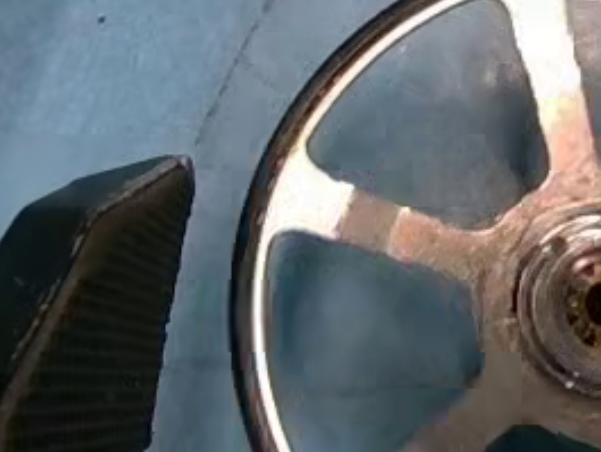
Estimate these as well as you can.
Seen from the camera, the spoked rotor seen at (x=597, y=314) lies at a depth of 98 millimeters.
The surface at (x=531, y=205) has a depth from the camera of 100 millimeters.
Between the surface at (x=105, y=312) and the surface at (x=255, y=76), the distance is 66 millimeters.
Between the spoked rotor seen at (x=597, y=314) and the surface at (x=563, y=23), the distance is 33 millimeters.
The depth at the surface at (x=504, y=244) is 101 millimeters.
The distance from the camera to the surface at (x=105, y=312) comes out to 81 millimeters.
